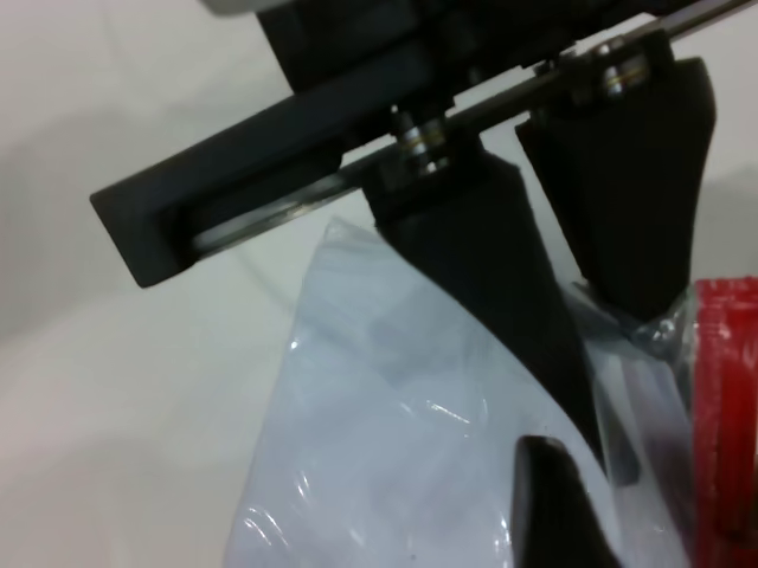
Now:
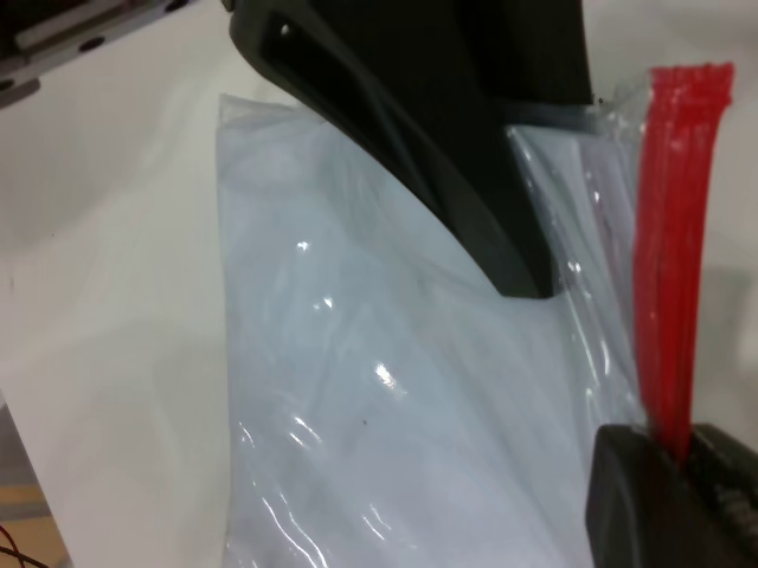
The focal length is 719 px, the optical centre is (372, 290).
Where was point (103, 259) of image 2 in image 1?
[78, 381]
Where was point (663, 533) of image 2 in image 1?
on the gripper
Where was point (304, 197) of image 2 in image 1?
[312, 342]
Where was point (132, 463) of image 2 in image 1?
out of view
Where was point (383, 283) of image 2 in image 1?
[391, 445]
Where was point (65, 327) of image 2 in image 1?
[24, 451]
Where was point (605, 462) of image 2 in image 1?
on the gripper
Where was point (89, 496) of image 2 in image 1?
out of view
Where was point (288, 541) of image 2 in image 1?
out of view
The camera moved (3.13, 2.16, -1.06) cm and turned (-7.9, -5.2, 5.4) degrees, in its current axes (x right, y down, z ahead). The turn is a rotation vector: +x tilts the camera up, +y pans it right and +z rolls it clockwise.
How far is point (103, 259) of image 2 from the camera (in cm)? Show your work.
Same point in image 1: (78, 381)
Lens distortion: small
Without the rotation = (78, 381) rotated by (7.9, 5.2, -5.4) degrees = (159, 303)
Disparity in x = 159 - 103 = 56 px
Pixels from centre = 159 - 372 = -213 px
Depth = (focal length × move right - pixels from centre × move ahead) / disparity = (719 × 3.13 - (-213) × (-1.06)) / 56 = (2250.47 - 225.78) / 56 = 2024.69 / 56 = 36.2 cm
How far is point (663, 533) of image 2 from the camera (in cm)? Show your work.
Same point in image 1: it moves with the camera, so can't triangulate
Estimated depth ≈ 9.4 cm
